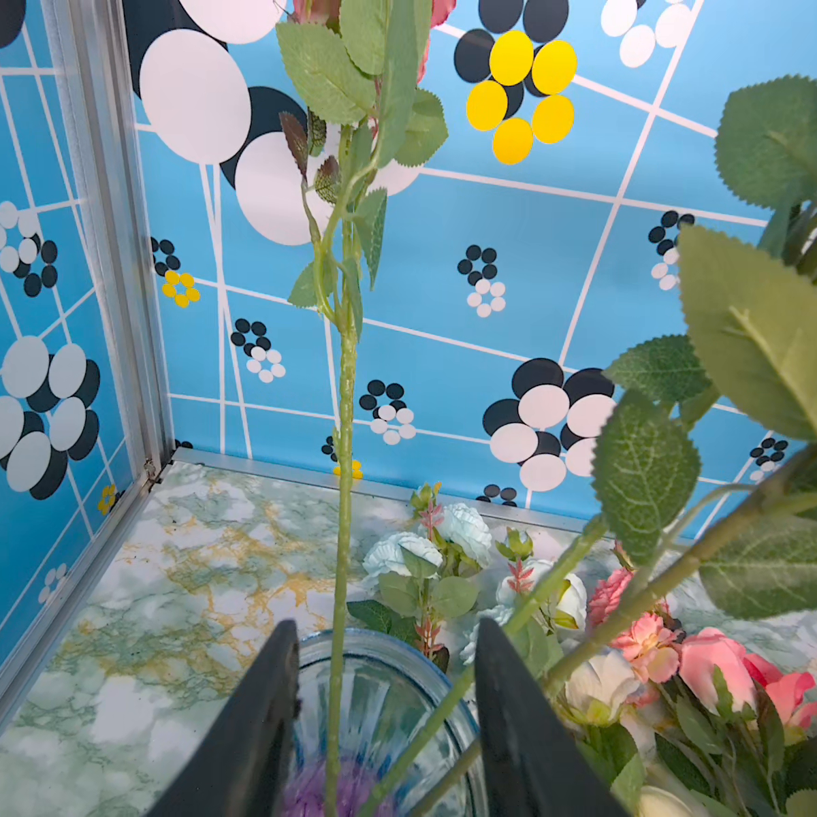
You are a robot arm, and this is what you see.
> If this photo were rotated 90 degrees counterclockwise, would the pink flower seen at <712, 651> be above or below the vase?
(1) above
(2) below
1
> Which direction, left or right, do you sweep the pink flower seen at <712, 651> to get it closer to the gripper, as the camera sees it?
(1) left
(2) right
1
